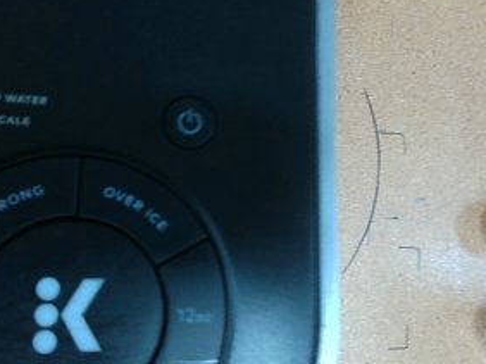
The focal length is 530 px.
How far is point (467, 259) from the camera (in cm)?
45.9
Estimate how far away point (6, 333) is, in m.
0.107
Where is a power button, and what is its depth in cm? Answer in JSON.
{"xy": [190, 123], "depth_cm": 12.0}
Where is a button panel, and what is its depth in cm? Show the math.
Position in the image: (124, 175)
Opposite edges: (81, 175), (192, 244)
Span in pixels = sqrt((192 - 81)**2 + (244 - 175)**2) = 131 px
True span ~ 2.8 cm
Distance = focal length * true span / span in pixels = 530 * 2.8 / 131 = 11.3 cm
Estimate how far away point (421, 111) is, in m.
0.468
